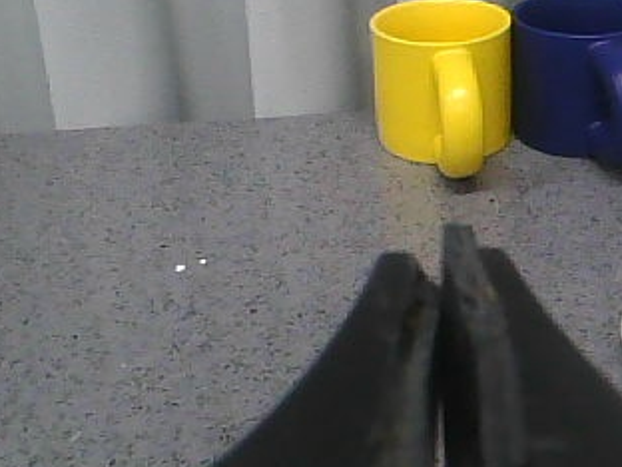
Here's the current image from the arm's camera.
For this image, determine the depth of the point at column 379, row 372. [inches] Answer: 3.5
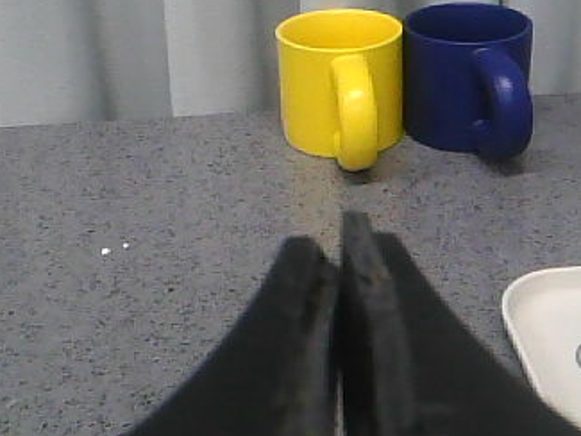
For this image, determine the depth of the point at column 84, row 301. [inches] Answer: 19.0
